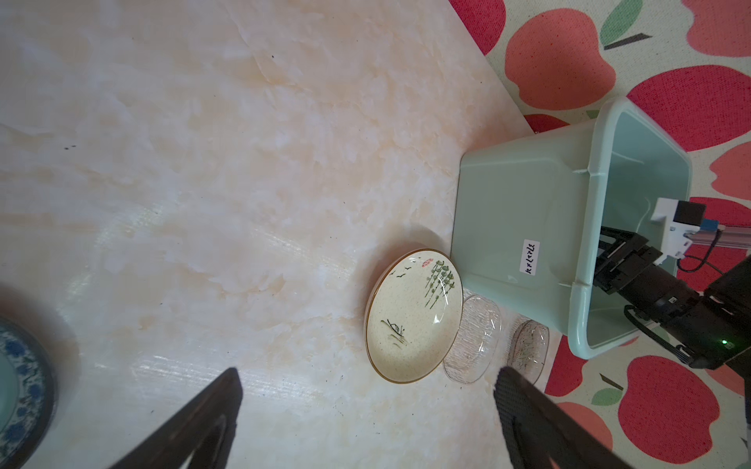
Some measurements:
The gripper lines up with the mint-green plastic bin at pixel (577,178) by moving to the right.
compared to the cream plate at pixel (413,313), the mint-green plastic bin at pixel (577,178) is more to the right in this shot.
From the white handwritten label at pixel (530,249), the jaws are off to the left as seen in the photo.
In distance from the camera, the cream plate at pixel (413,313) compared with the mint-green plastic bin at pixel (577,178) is farther.
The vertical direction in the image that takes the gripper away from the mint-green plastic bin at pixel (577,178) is down.
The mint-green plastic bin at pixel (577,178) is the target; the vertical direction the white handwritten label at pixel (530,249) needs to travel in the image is up.
